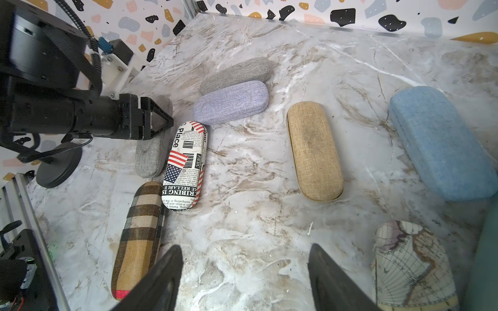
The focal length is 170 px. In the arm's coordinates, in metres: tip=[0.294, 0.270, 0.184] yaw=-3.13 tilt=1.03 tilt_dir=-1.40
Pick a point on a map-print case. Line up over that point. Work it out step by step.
Map-print case: at (409, 266)
Where the gripper would land: (278, 263)
Error right in the image ≈ 0.131 m
Error up in the image ≈ -0.004 m
Image right, in the arm's axes = (cos(yaw), sin(yaw)) = (cos(-3.13), sin(-3.13)) = (-1.000, -0.012)
Image up, in the arm's axes = (-sin(yaw), cos(yaw)) = (0.012, -1.000)
Move = error right × image right + error up × image up = 0.131 × (-1.000, -0.012) + (-0.004) × (0.012, -1.000) = (-0.131, 0.002) m
Goal = tip + move = (0.294, 0.270) + (-0.131, 0.002) = (0.163, 0.272) m
Distance to move = √((-0.131)² + 0.002²) = 0.131 m
Lined up already (within 0.02 m)? 0.131 ≥ 0.02, so no
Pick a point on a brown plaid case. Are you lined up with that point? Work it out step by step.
Brown plaid case: at (140, 234)
Where the gripper would land: (278, 263)
Error right in the image ≈ -0.197 m
Error up in the image ≈ 0.032 m
Image right, in the arm's axes = (cos(yaw), sin(yaw)) = (cos(-3.13), sin(-3.13)) = (-1.000, -0.012)
Image up, in the arm's axes = (-sin(yaw), cos(yaw)) = (0.012, -1.000)
Move = error right × image right + error up × image up = -0.197 × (-1.000, -0.012) + 0.032 × (0.012, -1.000) = (0.197, -0.030) m
Goal = tip + move = (0.294, 0.270) + (0.197, -0.030) = (0.491, 0.240) m
Distance to move = √(0.197² + (-0.030)²) = 0.199 m
Lined up (within 0.02 m)? 0.199 ≥ 0.02, so no
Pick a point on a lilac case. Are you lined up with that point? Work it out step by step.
Lilac case: at (232, 102)
Where the gripper would land: (278, 263)
Error right in the image ≈ -0.062 m
Error up in the image ≈ 0.252 m
Image right, in the arm's axes = (cos(yaw), sin(yaw)) = (cos(-3.13), sin(-3.13)) = (-1.000, -0.012)
Image up, in the arm's axes = (-sin(yaw), cos(yaw)) = (0.012, -1.000)
Move = error right × image right + error up × image up = -0.062 × (-1.000, -0.012) + 0.252 × (0.012, -1.000) = (0.065, -0.251) m
Goal = tip + move = (0.294, 0.270) + (0.065, -0.251) = (0.359, 0.019) m
Distance to move = √(0.065² + (-0.251)²) = 0.259 m
Lined up (within 0.02 m)? 0.259 ≥ 0.02, so no
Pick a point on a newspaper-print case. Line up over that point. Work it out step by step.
Newspaper-print case: at (185, 167)
Where the gripper would land: (278, 263)
Error right in the image ≈ -0.144 m
Error up in the image ≈ 0.134 m
Image right, in the arm's axes = (cos(yaw), sin(yaw)) = (cos(-3.13), sin(-3.13)) = (-1.000, -0.012)
Image up, in the arm's axes = (-sin(yaw), cos(yaw)) = (0.012, -1.000)
Move = error right × image right + error up × image up = -0.144 × (-1.000, -0.012) + 0.134 × (0.012, -1.000) = (0.146, -0.132) m
Goal = tip + move = (0.294, 0.270) + (0.146, -0.132) = (0.440, 0.138) m
Distance to move = √(0.146² + (-0.132)²) = 0.197 m
Lined up already (within 0.02 m)? 0.197 ≥ 0.02, so no
